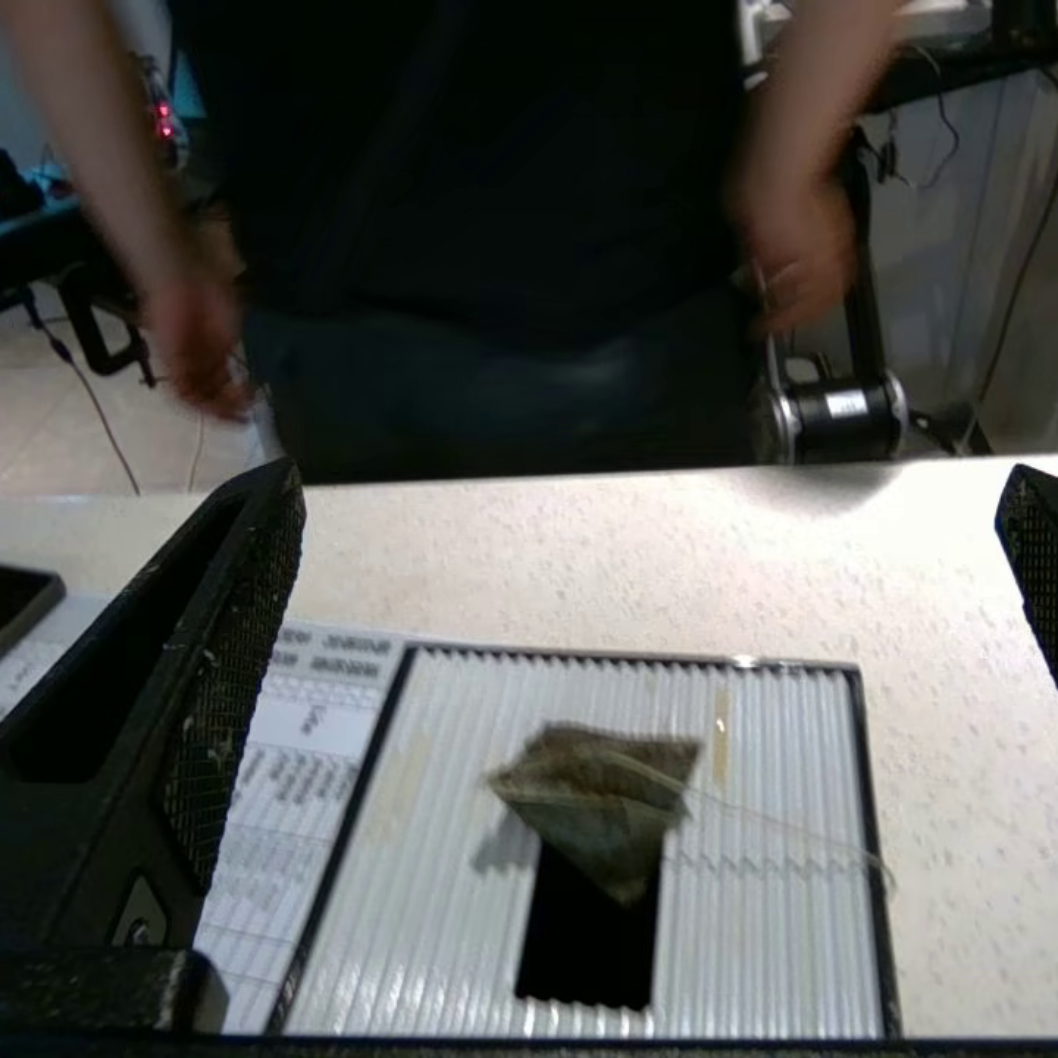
[request] Ignore everything else; how wide is the tea bag at (604, 801)?
[reply] approximately 3.9 cm
[request] I'd like the distance from the camera to the tissue box at (778, 913).
[reply] approximately 21.8 cm
[request] Judging from the image, how far is the tissue box at (778, 913) from the tea bag at (604, 801)?
[reply] approximately 4.7 cm
